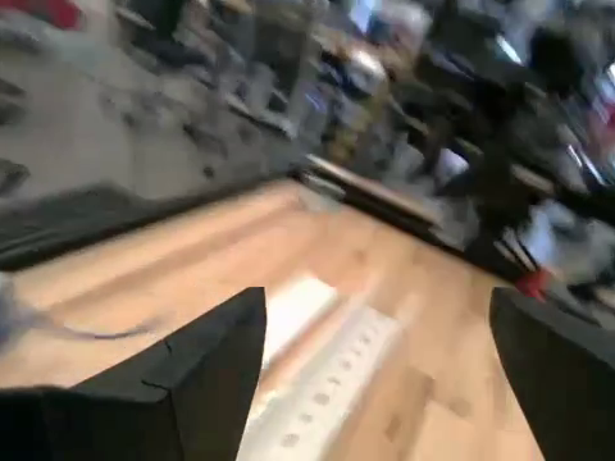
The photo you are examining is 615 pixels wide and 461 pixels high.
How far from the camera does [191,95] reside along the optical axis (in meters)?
2.838

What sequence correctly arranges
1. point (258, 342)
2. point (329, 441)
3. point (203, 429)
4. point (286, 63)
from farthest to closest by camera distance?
point (286, 63) > point (329, 441) > point (258, 342) > point (203, 429)

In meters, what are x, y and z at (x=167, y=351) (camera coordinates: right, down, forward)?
(-0.023, 0.020, 0.071)

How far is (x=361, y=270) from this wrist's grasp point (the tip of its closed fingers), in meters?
0.427

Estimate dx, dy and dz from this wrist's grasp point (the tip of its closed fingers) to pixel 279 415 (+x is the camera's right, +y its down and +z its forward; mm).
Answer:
(-40, 122, 210)

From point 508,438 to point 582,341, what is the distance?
0.360 meters

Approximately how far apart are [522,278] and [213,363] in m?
0.631

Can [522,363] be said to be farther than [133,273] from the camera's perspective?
No

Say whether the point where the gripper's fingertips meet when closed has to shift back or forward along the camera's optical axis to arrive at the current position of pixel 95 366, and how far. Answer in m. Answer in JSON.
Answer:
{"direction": "forward", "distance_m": 0.206}

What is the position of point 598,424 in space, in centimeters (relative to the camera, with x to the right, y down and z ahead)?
(4.8, 3.2, 6.3)

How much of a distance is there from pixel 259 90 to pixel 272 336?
238.8 cm

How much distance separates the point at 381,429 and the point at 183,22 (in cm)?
290.7

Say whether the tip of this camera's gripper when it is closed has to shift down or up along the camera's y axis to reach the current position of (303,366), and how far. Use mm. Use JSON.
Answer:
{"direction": "down", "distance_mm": 101}

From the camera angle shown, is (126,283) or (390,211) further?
(390,211)

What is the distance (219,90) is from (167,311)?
2511 millimetres

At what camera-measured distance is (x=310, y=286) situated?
0.473m

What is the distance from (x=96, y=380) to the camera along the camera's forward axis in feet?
0.204

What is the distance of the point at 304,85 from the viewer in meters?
2.494

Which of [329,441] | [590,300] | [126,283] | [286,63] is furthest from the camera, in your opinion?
[286,63]

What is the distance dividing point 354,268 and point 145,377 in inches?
18.82

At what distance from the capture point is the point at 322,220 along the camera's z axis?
2.032 feet

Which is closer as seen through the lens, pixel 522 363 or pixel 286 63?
pixel 522 363

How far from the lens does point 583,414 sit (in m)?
0.067

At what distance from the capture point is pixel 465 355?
443mm

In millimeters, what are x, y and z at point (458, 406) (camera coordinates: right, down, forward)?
(141, 166, 375)

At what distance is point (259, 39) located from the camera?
8.111 feet

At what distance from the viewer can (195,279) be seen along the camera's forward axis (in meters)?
0.428
